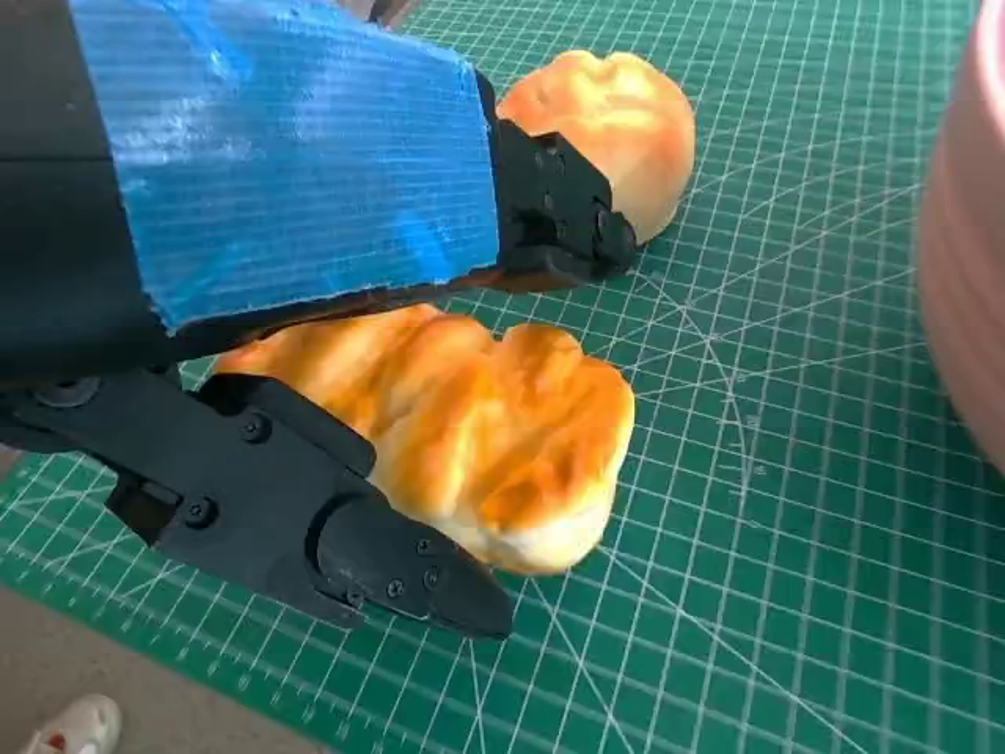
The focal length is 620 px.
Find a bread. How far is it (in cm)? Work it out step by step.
Position in the image: (619, 110)
Edge pixels: (548, 65), (684, 187)
Apparent size = sqrt((684 - 548)**2 + (187 - 65)**2) = 183 px
True size ~ 6.0 cm
Depth = focal length * true size / apparent size = 620 * 6.0 / 183 = 20.3 cm
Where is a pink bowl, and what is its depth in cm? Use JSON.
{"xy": [961, 231], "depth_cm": 11.8}
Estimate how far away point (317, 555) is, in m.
0.085
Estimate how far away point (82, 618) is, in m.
0.165
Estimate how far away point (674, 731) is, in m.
0.138
